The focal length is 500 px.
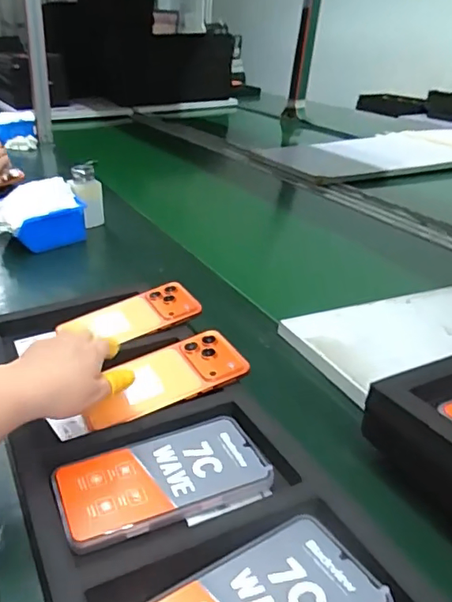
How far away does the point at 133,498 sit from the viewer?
37.3 cm

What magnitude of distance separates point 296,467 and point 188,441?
89 mm

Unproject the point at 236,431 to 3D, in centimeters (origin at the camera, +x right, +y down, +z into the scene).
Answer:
(0.4, 11.6, 44.3)

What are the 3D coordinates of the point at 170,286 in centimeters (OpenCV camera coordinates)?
(-7.5, -1.6, 61.6)

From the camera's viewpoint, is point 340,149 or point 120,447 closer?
point 120,447

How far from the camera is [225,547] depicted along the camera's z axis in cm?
34.2

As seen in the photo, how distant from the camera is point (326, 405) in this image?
51.5cm

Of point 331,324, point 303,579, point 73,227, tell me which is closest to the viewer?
point 303,579

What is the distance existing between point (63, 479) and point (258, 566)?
15.8 cm

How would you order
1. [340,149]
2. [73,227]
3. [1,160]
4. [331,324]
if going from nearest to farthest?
[331,324], [73,227], [1,160], [340,149]

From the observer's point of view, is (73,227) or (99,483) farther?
(73,227)

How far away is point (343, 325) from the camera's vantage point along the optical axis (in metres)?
0.618

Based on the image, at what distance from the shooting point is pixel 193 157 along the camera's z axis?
5.570 ft

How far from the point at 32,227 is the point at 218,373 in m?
0.444

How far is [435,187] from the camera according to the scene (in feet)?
4.432

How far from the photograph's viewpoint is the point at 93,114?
1.928m

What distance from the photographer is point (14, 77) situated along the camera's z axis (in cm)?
184.2

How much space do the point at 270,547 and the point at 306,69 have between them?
186.7 cm

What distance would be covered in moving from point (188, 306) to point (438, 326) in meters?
0.295

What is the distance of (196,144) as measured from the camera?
1697mm

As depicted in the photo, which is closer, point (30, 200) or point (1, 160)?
point (30, 200)

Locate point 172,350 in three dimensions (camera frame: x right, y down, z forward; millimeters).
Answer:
(-61, 53, 520)

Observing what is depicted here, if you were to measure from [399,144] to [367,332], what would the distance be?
3.695 ft
